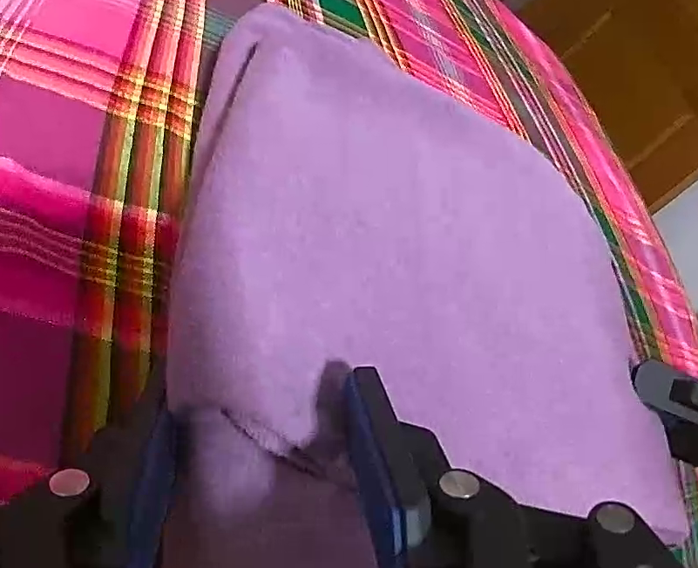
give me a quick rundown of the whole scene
A folded light purple cloth lies on a bright pink plaid fabric with green, yellow and red stripes. Black gripper parts reach in along the bottom and right edges, close to the cloth. A brown wooden panel shows in the upper right corner.

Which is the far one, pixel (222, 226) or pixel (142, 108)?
Pixel (142, 108) is the more distant one.

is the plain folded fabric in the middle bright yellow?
No, it's light purple.

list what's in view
A folded purple cloth, a pink plaid fabric under it, black gripper parts and a brown wooden panel.

